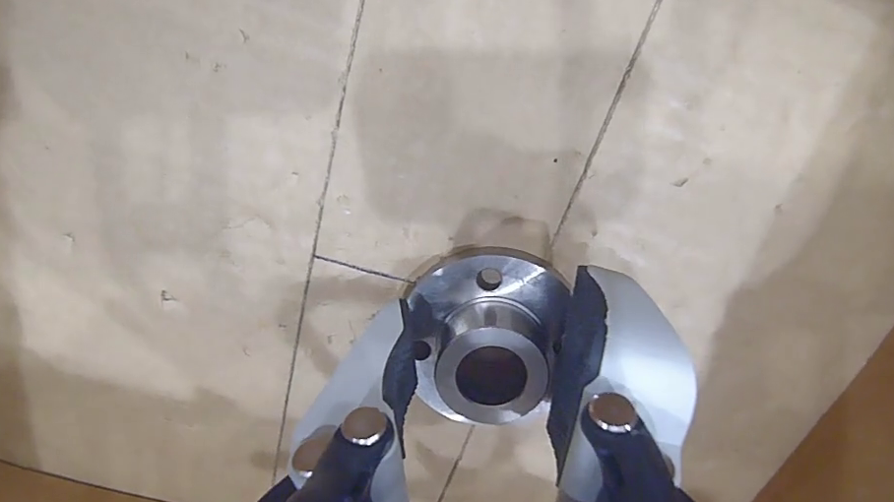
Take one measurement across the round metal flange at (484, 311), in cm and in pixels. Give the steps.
Actual span ≈ 4.6 cm
Edges: (463, 422), (497, 249)
Span in pixels = √((497 − 463)² + (422 − 249)²) = 176 px
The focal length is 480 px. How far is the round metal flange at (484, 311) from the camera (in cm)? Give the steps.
Depth = focal length × actual span / span in pixels = 480 × 4.6 / 176 = 12.5 cm
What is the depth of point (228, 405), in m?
0.145
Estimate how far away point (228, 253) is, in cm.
12.3
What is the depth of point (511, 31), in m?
0.101
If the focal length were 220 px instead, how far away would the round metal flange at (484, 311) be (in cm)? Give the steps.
Depth = focal length × actual span / span in pixels = 220 × 4.6 / 176 = 5.7 cm
